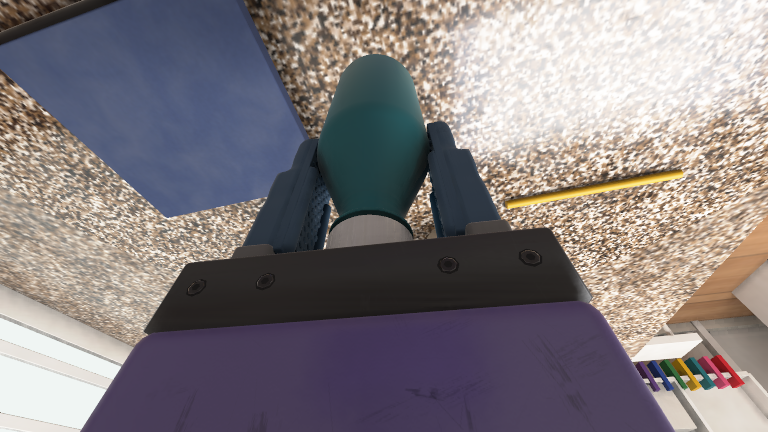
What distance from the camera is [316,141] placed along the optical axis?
5.51 inches

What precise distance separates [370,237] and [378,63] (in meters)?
0.128

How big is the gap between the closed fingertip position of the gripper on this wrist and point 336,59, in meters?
0.227

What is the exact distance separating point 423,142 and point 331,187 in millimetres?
46

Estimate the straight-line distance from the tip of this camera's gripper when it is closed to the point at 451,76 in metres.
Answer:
0.239

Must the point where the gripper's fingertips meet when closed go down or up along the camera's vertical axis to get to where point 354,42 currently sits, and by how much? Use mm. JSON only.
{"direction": "up", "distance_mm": 158}

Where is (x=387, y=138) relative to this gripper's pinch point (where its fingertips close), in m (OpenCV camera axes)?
(0.005, 0.003, -0.040)

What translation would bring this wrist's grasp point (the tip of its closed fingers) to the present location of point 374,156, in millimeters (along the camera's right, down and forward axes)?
(0, 11, -44)

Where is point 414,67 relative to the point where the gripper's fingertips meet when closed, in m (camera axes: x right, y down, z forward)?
(0.040, -0.140, 0.173)

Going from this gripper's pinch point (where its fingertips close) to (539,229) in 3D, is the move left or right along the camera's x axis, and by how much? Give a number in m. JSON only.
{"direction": "right", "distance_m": 0.041}

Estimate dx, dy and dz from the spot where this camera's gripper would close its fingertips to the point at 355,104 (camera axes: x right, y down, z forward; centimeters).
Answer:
(-0.8, -1.5, -3.0)

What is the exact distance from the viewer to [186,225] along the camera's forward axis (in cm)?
49.7

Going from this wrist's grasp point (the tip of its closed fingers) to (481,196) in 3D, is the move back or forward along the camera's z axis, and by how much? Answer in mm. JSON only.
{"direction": "back", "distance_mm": 58}

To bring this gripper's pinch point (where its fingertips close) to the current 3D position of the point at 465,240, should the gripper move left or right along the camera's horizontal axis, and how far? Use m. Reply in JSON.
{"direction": "right", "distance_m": 0.024}

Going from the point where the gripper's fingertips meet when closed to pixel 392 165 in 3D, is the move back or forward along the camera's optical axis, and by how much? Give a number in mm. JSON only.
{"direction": "back", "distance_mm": 44}

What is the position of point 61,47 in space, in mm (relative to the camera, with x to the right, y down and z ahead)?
(-318, -166, 273)

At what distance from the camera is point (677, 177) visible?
1.357ft

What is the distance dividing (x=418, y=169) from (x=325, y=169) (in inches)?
1.57

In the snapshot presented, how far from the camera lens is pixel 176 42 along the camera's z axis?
271mm

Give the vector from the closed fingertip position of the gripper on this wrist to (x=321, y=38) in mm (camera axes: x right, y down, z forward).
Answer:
(-64, -161, 153)
